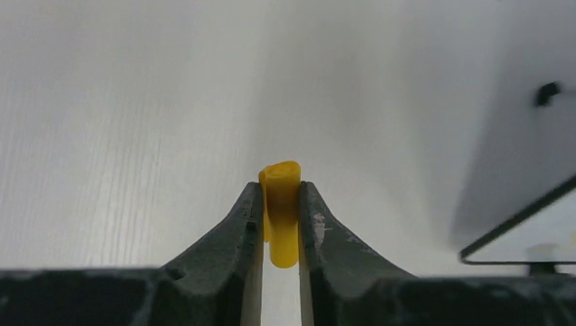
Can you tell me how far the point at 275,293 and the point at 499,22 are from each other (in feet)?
0.901

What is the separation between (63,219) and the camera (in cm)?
29.0

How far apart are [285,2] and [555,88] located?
0.234m

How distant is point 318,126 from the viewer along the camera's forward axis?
313 mm

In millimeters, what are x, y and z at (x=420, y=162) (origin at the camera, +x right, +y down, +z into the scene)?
(103, -1, 330)

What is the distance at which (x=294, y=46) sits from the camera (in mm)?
304

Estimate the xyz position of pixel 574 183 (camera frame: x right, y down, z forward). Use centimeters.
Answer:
(14.6, 1.1, 21.5)

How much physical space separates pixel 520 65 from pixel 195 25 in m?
0.258

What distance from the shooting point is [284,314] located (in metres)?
0.326

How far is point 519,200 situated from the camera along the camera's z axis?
0.349 m

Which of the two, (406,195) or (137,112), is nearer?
(137,112)

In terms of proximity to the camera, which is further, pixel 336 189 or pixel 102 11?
pixel 336 189

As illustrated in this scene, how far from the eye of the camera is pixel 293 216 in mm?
147

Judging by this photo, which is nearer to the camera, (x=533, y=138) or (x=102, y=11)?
(x=102, y=11)

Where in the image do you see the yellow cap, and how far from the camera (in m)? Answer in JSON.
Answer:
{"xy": [282, 236], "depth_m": 0.151}

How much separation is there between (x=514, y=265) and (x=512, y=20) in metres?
0.202

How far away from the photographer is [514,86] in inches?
13.27

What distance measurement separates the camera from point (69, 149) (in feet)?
0.937
